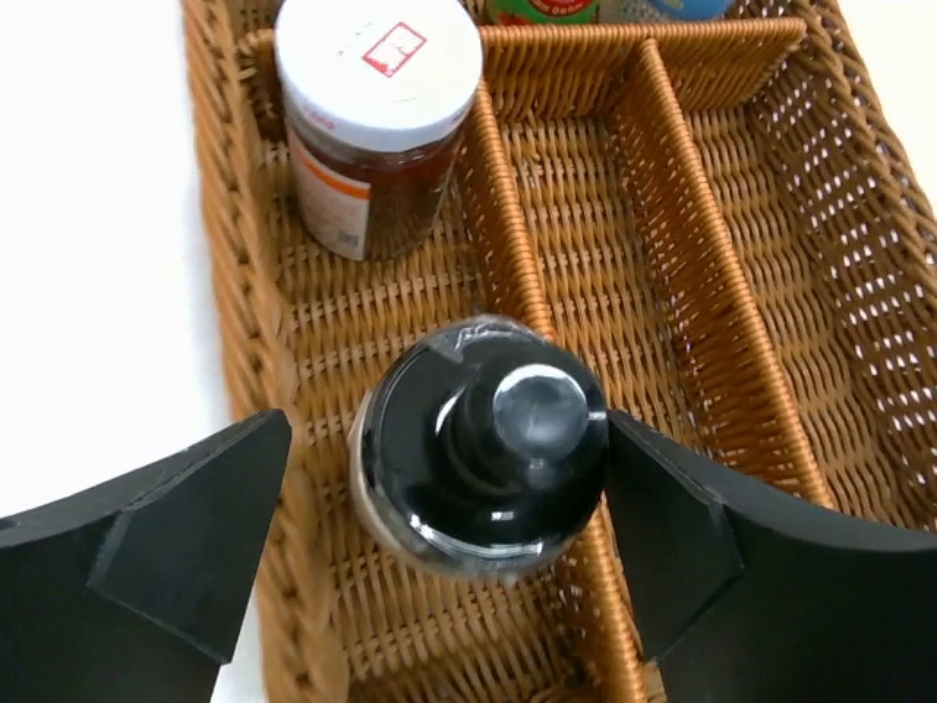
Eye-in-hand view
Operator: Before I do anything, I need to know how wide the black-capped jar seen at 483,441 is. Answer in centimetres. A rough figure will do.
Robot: It measures about 5 cm.
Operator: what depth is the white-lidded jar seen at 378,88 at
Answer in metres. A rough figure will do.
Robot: Maybe 0.16 m.
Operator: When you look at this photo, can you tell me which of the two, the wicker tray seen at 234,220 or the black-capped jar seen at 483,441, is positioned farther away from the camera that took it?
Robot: The wicker tray, it's more distant.
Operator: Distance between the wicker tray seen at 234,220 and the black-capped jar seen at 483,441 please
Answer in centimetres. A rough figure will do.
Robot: Roughly 14 cm.
